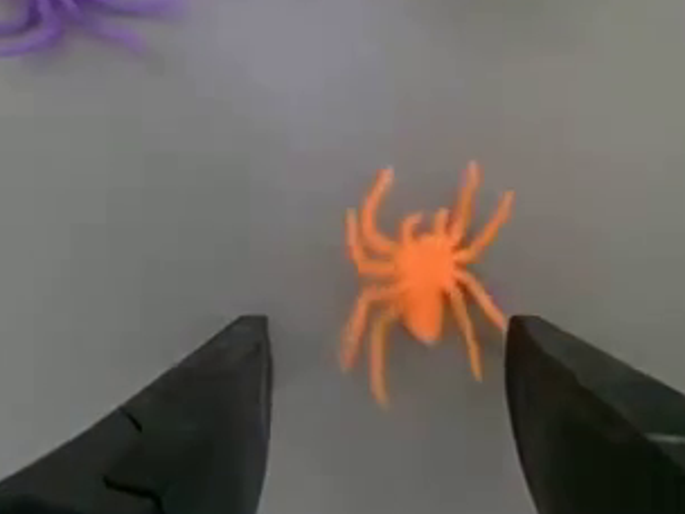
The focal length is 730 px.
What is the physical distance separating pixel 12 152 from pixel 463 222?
71 millimetres

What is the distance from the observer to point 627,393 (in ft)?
0.257

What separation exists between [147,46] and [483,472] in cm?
8.8

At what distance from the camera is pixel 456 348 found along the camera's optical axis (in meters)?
0.121

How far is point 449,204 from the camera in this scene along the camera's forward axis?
0.118 m

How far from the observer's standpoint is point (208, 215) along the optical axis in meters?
0.113

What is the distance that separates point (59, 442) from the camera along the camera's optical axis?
114mm

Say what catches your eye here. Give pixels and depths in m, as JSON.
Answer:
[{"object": "orange spider", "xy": [417, 280], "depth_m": 0.115}]

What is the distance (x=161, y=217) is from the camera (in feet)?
0.367

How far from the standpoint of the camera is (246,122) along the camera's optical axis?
0.112 meters

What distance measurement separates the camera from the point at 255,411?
0.283 ft

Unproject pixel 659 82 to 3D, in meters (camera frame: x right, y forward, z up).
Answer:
(0.052, 0.121, 0.029)

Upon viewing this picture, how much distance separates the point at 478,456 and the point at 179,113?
7.5 centimetres

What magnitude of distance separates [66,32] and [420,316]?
0.228ft

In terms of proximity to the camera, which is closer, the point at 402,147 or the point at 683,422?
the point at 683,422

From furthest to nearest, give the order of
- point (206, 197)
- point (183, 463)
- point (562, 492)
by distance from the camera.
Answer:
point (206, 197) > point (562, 492) > point (183, 463)

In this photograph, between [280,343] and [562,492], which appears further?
[280,343]

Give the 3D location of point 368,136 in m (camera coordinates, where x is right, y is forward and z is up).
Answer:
(0.004, 0.115, 0.019)
